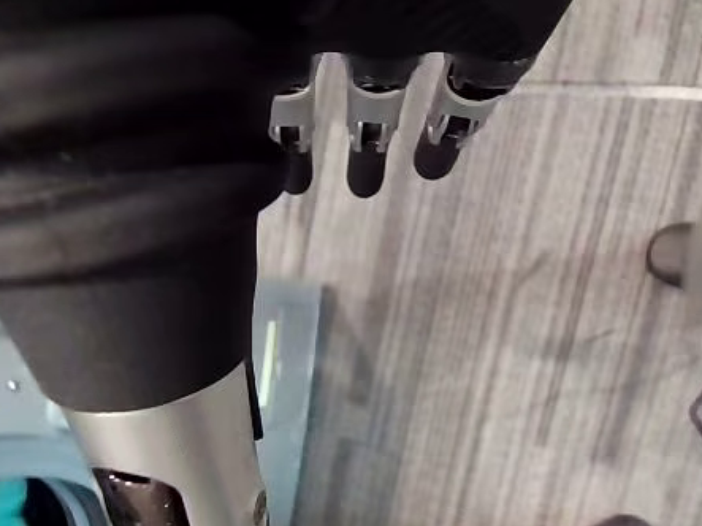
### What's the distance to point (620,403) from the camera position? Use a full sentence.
The distance from the camera to point (620,403) is 52.7 centimeters.

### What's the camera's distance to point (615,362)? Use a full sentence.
Relative to the camera, point (615,362) sits at a depth of 52.9 centimeters.

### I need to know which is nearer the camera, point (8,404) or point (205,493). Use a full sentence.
Point (8,404) and point (205,493) differ in depth, and the closer of them is point (205,493).

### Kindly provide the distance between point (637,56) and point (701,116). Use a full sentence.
The estimated distance from point (701,116) to point (637,56) is 8.6 centimeters.

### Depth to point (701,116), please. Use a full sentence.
The photo places point (701,116) at a depth of 51.2 centimeters.

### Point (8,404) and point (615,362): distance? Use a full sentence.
In the real scene, point (8,404) and point (615,362) are separated by 54.7 centimeters, point to point.

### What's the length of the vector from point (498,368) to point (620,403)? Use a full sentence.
Taking depth into account, point (498,368) and point (620,403) are 12.4 centimeters apart.

